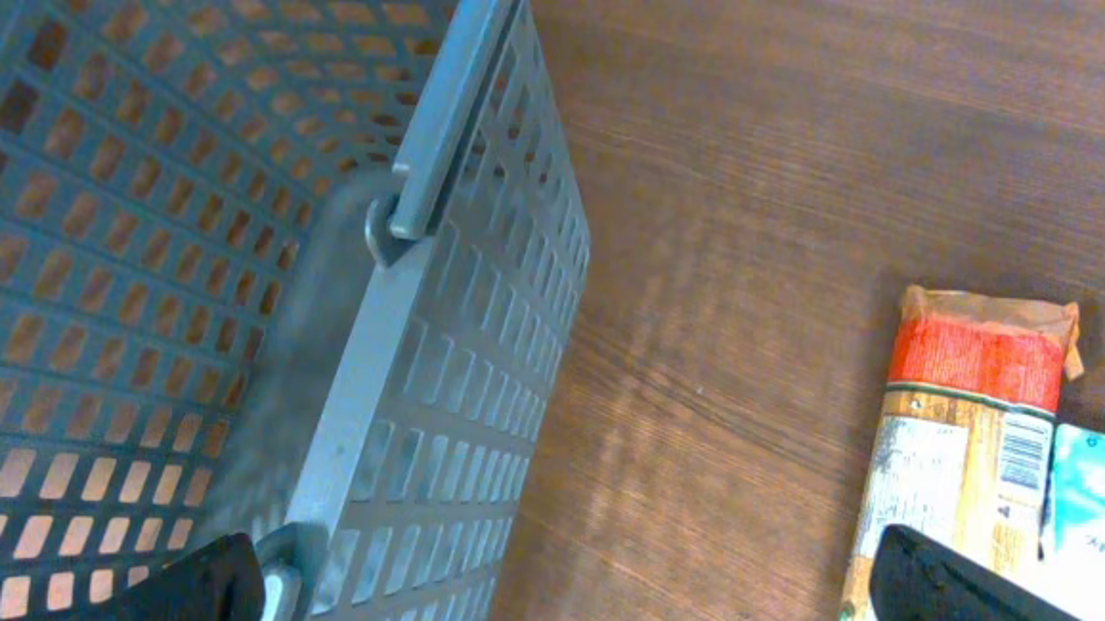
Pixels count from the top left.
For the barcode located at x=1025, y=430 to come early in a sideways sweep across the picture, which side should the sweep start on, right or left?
right

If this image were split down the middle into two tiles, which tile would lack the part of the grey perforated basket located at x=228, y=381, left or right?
right

